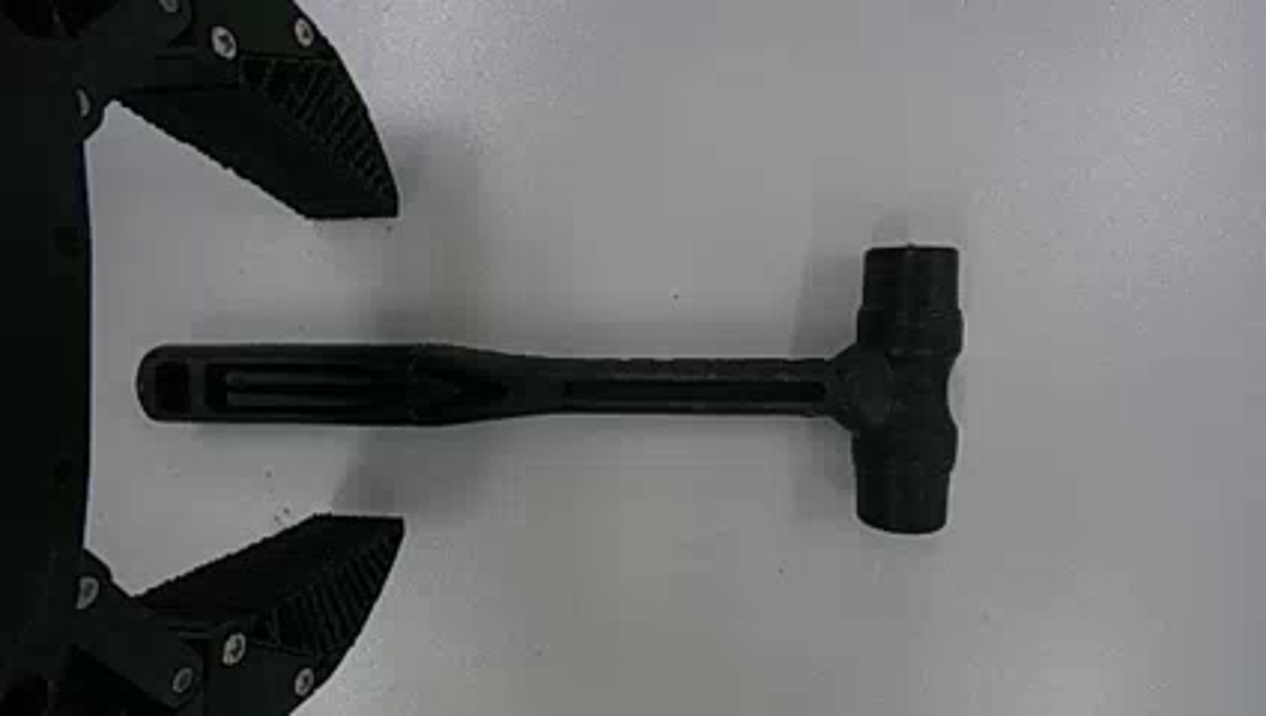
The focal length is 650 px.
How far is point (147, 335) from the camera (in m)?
0.18
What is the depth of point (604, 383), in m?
0.16
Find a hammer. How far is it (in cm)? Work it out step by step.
Pixel: (428, 386)
Edge pixels: (164, 348), (948, 391)
Size in pixels = sqrt((948 - 164)**2 + (391 - 348)**2) = 785 px
True size ~ 19.5 cm
Distance from the camera = focal length * true size / size in pixels = 650 * 19.5 / 785 = 16.1 cm
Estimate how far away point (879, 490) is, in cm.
16.2
